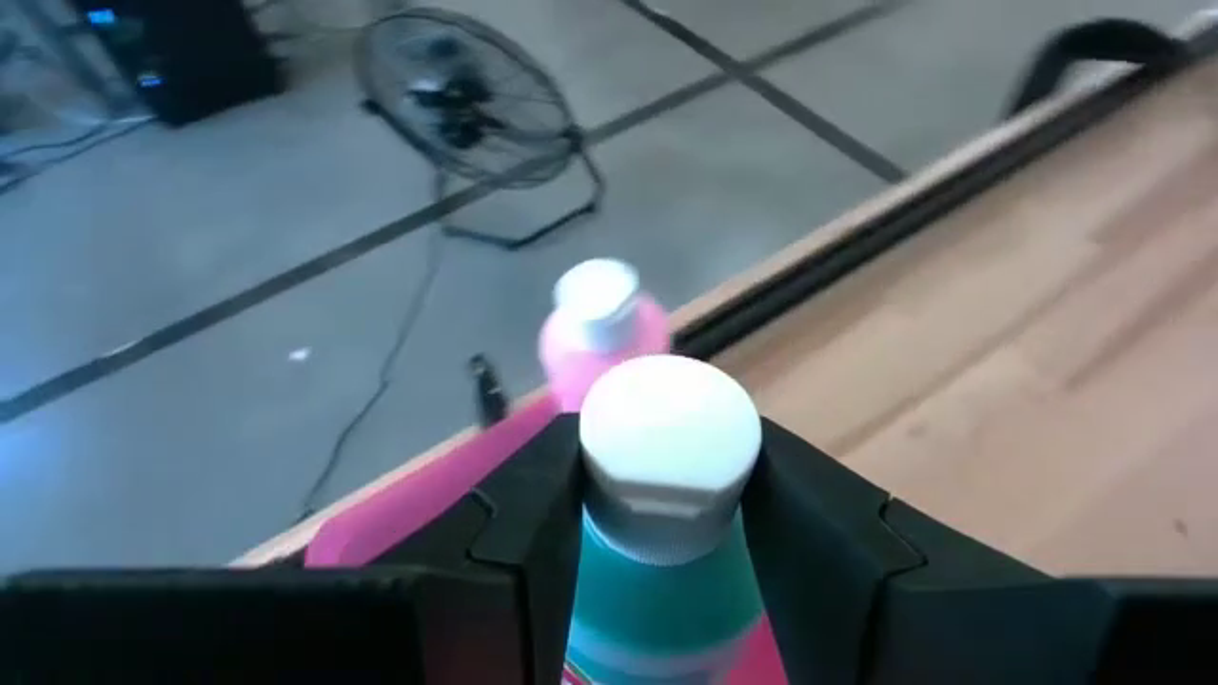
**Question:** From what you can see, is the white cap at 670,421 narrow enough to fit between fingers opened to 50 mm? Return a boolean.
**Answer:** True

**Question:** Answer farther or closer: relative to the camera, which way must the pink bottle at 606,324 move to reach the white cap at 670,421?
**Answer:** Closer.

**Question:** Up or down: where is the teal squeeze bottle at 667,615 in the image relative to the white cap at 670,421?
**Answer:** Down.

